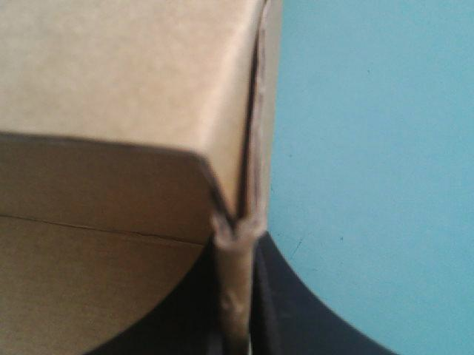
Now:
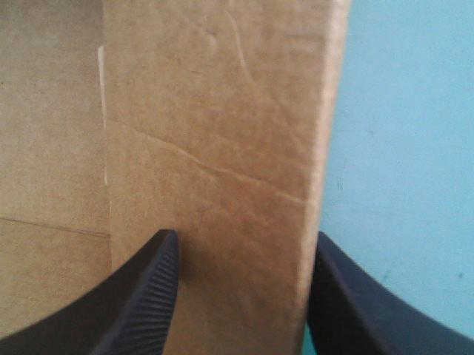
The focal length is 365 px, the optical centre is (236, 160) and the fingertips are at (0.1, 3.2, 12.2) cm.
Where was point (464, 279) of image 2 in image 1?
[343, 240]
